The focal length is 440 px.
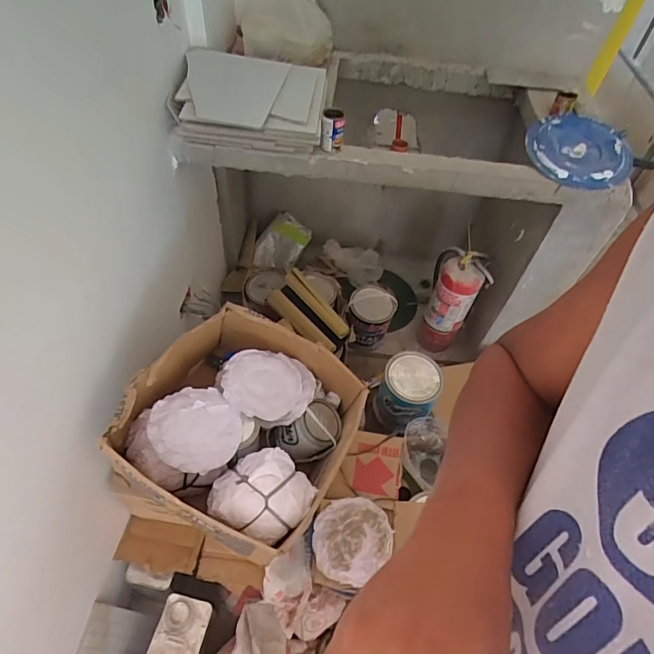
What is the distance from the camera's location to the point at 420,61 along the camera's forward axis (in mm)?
1338

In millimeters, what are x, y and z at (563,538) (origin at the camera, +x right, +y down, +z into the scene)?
(130, 116, 240)

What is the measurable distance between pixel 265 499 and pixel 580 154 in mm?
1086

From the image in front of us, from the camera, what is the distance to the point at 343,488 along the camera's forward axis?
99.4 cm

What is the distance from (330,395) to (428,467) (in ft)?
1.132

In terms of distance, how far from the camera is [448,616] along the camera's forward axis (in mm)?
198

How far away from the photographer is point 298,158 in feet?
3.336

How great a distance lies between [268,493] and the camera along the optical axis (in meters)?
0.769

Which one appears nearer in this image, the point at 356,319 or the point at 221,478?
the point at 221,478

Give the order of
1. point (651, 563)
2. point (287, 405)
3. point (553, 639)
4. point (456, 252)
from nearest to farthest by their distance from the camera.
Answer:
point (651, 563)
point (553, 639)
point (287, 405)
point (456, 252)

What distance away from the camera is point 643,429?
21.1cm

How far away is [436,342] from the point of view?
1698 mm

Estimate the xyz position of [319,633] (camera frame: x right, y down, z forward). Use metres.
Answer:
(-0.019, 0.774, 1.103)

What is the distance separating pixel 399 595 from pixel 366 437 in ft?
2.914

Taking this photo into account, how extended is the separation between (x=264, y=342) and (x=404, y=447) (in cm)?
42.7

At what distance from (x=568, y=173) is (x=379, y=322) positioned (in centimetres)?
72.4

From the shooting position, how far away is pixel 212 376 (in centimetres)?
109.8

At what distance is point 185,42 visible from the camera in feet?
3.219

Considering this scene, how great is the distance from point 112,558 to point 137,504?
16.8cm

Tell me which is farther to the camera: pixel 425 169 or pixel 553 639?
pixel 425 169

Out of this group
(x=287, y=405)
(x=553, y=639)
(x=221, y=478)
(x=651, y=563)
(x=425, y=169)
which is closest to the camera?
(x=651, y=563)

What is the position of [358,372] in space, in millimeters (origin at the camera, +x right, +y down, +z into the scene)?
(125, 177, 1712)

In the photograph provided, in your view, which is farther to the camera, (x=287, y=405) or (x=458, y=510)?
(x=287, y=405)
